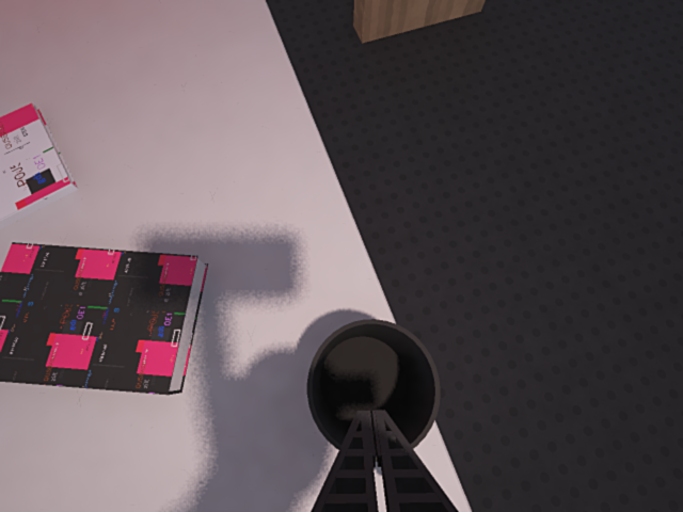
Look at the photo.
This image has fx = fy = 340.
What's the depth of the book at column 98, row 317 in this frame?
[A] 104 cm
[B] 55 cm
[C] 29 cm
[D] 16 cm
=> [C] 29 cm
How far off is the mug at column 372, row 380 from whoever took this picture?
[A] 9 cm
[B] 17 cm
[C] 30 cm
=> [C] 30 cm
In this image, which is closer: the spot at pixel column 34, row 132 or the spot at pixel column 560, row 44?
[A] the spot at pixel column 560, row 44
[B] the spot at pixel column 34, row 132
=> [B] the spot at pixel column 34, row 132
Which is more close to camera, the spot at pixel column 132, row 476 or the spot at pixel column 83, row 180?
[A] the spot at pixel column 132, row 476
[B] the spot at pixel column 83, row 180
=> [A] the spot at pixel column 132, row 476
